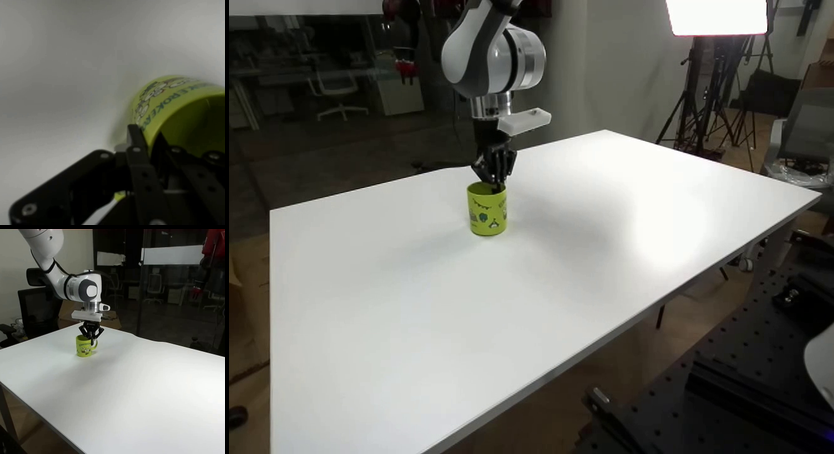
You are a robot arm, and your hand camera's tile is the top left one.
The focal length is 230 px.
The distance of the lime-green mug at x=214, y=125 from point x=177, y=127 is about 34 millimeters.
The lime-green mug at x=214, y=125 sits deeper in the scene than point x=130, y=165, by 116 millimeters.
Relative to the camera, point x=187, y=69 sits at a depth of 224 millimeters.
As the crow flies, point x=207, y=160 to point x=123, y=16 is 145 millimeters.
Measured from the camera, point x=123, y=16 is 205 millimeters away.
As far as I can tell, point x=207, y=160 is 120 millimeters from the camera.
